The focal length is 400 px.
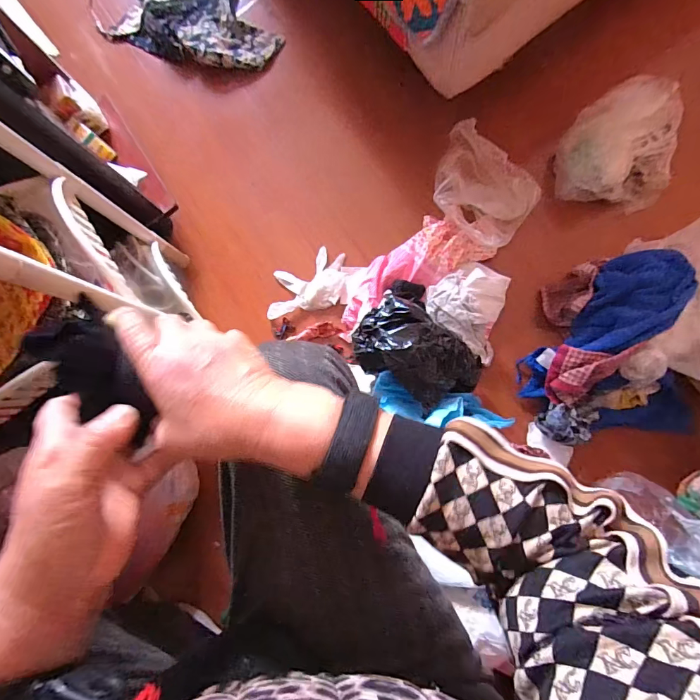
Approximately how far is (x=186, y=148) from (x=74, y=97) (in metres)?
0.190

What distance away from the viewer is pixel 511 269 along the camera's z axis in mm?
817

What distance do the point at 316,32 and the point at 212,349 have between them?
87.7 cm

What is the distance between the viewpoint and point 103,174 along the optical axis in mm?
629

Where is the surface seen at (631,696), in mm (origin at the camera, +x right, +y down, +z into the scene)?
(110, 136, 149)

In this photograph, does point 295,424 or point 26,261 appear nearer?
point 295,424

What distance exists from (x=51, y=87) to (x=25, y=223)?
0.381 meters

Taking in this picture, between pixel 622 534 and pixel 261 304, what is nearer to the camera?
pixel 622 534

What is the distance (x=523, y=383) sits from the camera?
72.6cm

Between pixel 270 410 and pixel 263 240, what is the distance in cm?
65.0

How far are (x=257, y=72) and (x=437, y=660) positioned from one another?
3.332 ft

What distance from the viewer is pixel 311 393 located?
0.262 meters

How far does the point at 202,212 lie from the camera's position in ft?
2.697

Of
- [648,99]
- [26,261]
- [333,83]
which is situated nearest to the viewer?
[26,261]

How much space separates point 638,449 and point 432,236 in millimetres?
517

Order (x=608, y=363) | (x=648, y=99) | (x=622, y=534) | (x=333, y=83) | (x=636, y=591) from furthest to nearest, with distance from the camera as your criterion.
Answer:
(x=333, y=83) → (x=648, y=99) → (x=608, y=363) → (x=622, y=534) → (x=636, y=591)

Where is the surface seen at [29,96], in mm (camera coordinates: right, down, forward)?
(-383, -300, 500)

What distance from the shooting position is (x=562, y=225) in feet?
2.670

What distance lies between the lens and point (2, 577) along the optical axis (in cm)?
19.6

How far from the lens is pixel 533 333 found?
76.0 centimetres

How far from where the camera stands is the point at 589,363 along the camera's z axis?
0.621 m

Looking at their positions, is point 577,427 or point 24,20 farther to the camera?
point 24,20

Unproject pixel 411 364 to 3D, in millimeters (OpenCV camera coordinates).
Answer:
(87, 23, 580)
